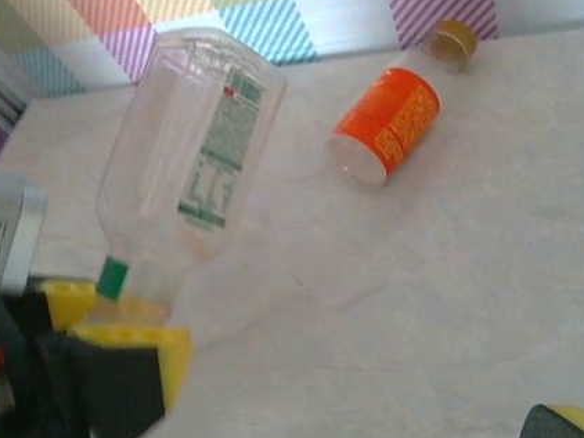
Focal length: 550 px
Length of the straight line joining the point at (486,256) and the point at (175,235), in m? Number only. 0.245
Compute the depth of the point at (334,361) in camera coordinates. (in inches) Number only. 15.6
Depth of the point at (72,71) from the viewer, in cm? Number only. 71.2
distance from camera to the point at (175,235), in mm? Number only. 247
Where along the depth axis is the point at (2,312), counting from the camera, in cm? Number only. 21.6
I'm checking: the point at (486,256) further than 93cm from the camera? nope
